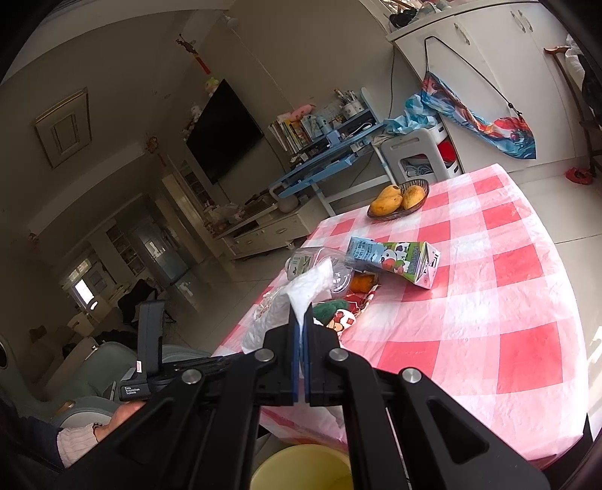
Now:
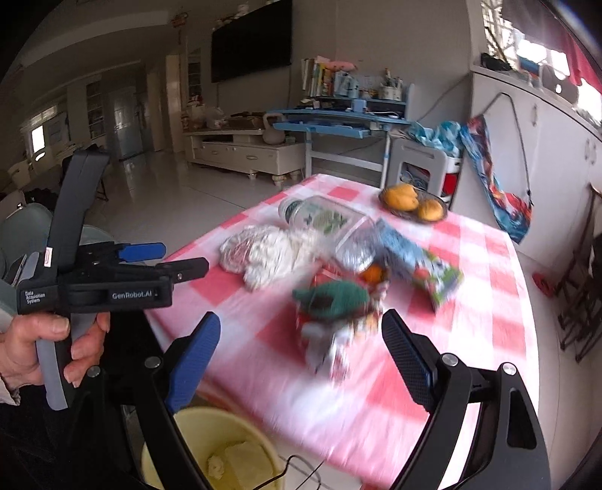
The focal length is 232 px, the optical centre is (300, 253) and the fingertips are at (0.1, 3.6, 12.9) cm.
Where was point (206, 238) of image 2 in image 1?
[246, 317]
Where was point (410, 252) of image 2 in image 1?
[375, 252]
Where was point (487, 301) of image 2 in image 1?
[484, 245]
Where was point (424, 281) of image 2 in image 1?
[393, 270]
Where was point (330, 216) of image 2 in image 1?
[304, 261]
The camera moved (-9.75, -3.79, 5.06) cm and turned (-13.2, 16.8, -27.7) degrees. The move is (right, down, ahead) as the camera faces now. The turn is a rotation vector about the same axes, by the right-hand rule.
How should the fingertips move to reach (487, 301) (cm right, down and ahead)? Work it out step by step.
Match in image 1: (484, 245)
Lens distortion: too large to triangulate
Estimated depth ≈ 22.5 cm
Right of the camera ≈ 24.4 cm
Down from the camera ≈ 6.3 cm
From the fingertips = (right, down, depth) - fingertips = (24.4, 6.3, 22.5) - (0.1, 3.6, 12.9) = (24.3, 2.7, 9.6) cm
Between the fingers? no
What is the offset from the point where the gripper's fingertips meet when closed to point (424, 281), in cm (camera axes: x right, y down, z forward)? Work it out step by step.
Match in image 1: (393, 270)
Lens distortion: too large to triangulate
Estimated depth ≈ 20.4 cm
Right of the camera ≈ 12.2 cm
Down from the camera ≈ 2.8 cm
From the fingertips = (right, down, depth) - fingertips = (12.2, 2.8, 20.4) - (0.1, 3.6, 12.9) = (12.1, -0.8, 7.5) cm
Between the fingers? no
